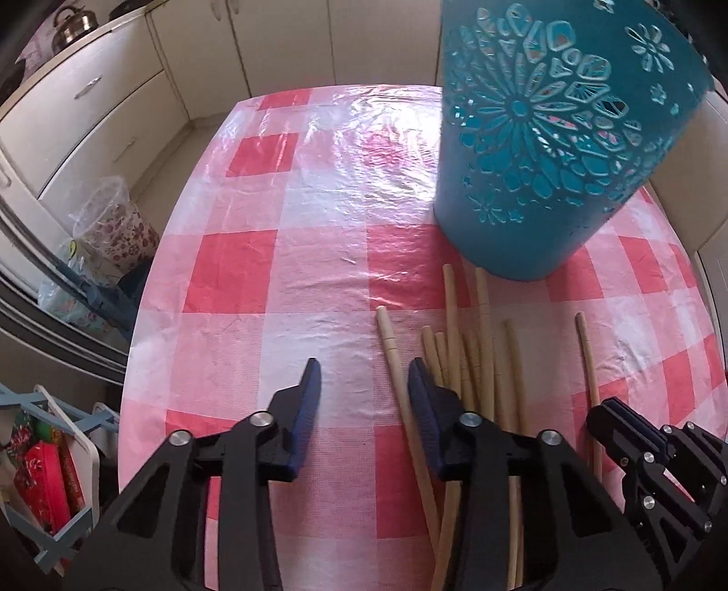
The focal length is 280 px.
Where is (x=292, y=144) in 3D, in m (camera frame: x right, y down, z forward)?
(-0.058, -0.125, 0.203)

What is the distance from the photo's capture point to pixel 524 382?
0.12 meters

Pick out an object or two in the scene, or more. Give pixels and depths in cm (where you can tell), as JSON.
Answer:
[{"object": "pink checked tablecloth", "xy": [282, 272], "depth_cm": 15.0}, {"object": "rack", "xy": [93, 471]}, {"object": "kettle", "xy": [73, 27]}, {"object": "teal cut-out basket", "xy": [537, 136], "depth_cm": 6.6}, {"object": "clear floral bin", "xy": [113, 223]}]

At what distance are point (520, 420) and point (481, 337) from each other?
4.8 centimetres

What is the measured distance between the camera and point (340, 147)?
0.20 metres

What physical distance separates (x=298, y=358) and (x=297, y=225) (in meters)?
0.08

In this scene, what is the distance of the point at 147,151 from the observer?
0.78m

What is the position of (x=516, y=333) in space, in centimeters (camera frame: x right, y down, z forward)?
(8.2, 2.0, 13.2)

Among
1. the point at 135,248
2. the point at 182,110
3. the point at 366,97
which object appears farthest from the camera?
the point at 182,110

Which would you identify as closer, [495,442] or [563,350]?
[495,442]

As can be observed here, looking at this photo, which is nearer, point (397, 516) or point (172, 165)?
point (397, 516)

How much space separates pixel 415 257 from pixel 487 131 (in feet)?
0.27

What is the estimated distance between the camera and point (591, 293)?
5.53 inches

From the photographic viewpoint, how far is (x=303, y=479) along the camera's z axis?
0.339 ft

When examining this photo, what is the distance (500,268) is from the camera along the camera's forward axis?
0.14m

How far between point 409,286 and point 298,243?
0.07 meters

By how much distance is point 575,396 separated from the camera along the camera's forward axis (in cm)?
11.4

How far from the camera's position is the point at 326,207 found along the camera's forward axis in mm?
171
